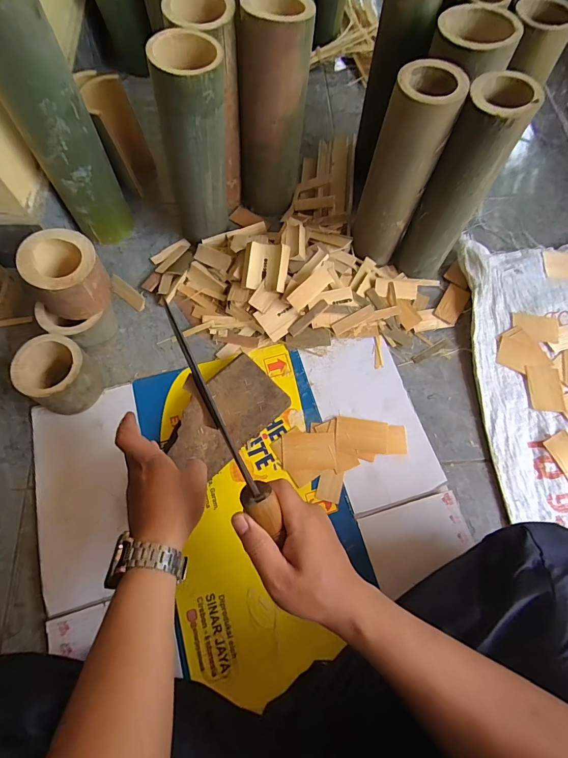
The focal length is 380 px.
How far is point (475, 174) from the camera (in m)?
0.500
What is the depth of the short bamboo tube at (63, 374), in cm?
52.8
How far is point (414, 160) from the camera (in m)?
0.495
